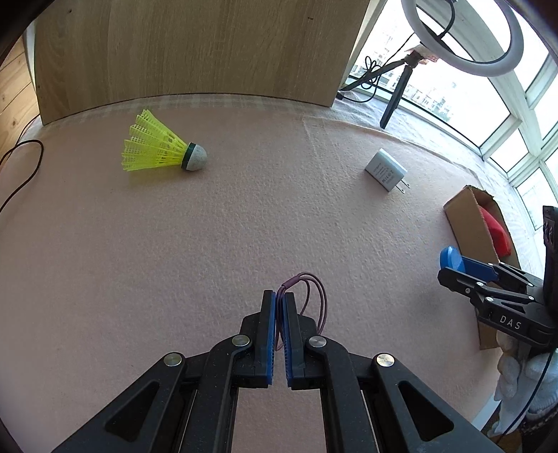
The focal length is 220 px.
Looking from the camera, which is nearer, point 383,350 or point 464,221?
point 383,350

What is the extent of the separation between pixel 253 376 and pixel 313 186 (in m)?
0.200

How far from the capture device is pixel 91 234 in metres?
0.144

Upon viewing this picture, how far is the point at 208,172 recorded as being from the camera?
0.206 m

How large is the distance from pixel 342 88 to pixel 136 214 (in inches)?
18.31

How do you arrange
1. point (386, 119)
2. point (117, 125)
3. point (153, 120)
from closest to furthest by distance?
point (153, 120)
point (117, 125)
point (386, 119)

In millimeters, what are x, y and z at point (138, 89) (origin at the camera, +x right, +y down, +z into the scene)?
(-213, -214, 236)

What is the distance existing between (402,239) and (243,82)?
1.026ft

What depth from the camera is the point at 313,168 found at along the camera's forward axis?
0.245 meters

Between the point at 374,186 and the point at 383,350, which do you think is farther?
the point at 374,186

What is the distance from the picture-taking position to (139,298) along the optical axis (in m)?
0.134

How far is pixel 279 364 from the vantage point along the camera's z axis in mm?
137

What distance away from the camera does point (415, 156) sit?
348mm

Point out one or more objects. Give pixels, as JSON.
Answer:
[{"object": "purple hair tie", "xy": [311, 298]}]

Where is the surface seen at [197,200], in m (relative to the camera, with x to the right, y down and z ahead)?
(-0.073, -0.024, 0.187)

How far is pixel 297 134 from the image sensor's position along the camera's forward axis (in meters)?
0.271

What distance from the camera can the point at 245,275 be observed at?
16.6 cm

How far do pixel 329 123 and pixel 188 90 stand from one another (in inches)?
8.72
